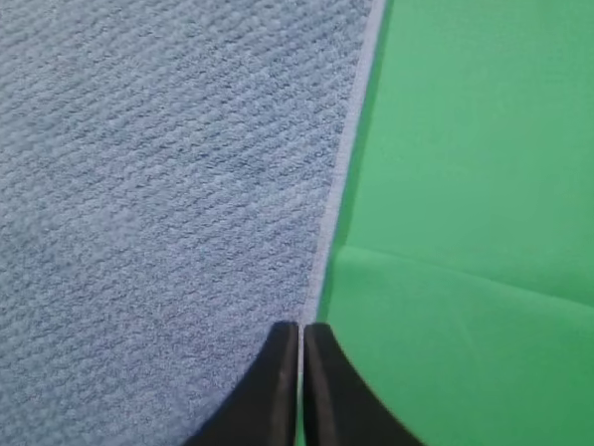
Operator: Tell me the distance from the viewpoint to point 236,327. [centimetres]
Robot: 24.7 centimetres
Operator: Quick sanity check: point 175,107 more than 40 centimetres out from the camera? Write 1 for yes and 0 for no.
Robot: 0
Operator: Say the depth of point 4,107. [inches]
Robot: 11.3 inches
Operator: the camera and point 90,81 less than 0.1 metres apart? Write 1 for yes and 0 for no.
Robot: 0
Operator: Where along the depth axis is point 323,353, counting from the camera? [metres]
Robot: 0.099 metres
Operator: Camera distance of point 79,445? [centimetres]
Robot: 24.1 centimetres
